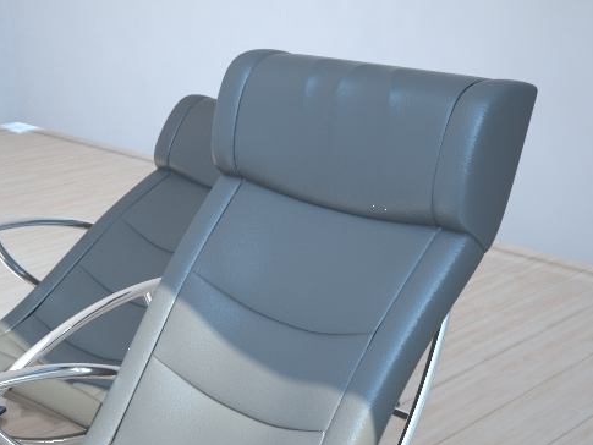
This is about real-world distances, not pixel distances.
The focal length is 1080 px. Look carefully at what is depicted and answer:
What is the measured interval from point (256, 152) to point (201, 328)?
398mm

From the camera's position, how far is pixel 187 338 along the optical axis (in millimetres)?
2290

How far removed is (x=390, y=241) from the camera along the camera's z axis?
2.11m

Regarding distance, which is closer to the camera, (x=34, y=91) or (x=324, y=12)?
(x=324, y=12)

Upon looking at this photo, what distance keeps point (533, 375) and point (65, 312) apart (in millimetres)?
1582

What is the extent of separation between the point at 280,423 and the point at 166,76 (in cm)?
464

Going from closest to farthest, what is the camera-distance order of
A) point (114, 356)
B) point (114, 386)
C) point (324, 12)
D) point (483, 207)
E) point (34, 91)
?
point (483, 207) → point (114, 386) → point (114, 356) → point (324, 12) → point (34, 91)

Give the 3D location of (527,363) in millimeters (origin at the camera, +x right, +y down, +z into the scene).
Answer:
(812, 496, 3778)

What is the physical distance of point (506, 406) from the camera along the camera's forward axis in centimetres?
347

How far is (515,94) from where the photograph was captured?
6.52 ft

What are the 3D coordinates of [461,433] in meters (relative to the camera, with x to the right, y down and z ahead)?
(0.51, 0.65, 3.31)

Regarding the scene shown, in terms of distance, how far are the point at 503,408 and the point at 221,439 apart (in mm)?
1540

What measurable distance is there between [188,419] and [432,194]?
27.0 inches

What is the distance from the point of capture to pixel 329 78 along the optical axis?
224 cm

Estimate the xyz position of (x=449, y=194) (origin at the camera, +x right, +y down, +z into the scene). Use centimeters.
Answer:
(28, -5, 197)

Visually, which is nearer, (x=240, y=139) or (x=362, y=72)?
(x=362, y=72)

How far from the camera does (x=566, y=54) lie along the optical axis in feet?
14.8

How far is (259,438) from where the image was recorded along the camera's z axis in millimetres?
2101

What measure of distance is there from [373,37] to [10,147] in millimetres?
3049

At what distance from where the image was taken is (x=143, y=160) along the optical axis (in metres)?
6.82

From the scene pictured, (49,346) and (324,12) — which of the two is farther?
(324,12)

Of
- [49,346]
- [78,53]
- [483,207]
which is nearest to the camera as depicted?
[483,207]

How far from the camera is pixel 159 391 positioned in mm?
2273
